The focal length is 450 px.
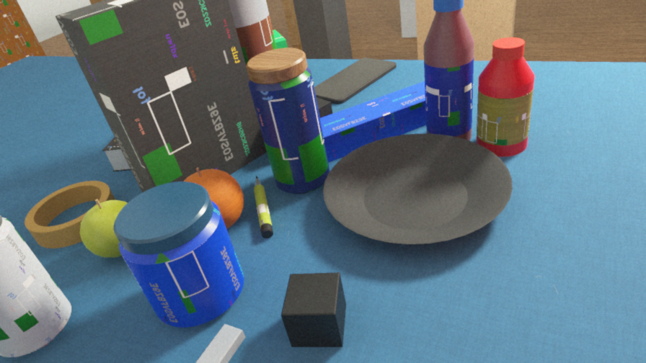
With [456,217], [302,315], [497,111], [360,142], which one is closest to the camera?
[302,315]

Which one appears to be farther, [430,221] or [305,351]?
[430,221]

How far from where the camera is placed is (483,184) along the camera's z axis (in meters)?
0.452

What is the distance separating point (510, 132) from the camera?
48.5cm

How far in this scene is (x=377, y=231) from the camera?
417 mm

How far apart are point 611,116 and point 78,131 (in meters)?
0.787

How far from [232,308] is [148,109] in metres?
0.223

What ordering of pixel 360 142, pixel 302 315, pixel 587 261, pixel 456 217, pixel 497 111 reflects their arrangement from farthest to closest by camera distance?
1. pixel 360 142
2. pixel 497 111
3. pixel 456 217
4. pixel 587 261
5. pixel 302 315

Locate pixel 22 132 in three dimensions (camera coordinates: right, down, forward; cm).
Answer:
(-52.9, -8.6, 79.5)

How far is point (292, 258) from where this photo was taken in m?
0.426

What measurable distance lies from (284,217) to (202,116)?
0.497 ft

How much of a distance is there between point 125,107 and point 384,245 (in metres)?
0.287

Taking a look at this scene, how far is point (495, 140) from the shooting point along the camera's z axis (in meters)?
0.495

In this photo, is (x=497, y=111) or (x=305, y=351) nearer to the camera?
(x=305, y=351)

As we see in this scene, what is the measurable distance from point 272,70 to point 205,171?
126 mm

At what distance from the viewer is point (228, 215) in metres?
0.450

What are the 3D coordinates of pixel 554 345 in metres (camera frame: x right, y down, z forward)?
(0.161, 0.114, 0.314)

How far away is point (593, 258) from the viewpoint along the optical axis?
0.370m

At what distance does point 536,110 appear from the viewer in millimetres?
573

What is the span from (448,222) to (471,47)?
18.9 centimetres

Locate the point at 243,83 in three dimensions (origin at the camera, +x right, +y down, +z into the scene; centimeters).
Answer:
(-9.5, -11.7, 53.7)

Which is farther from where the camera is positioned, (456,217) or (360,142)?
(360,142)

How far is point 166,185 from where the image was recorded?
1.243 ft
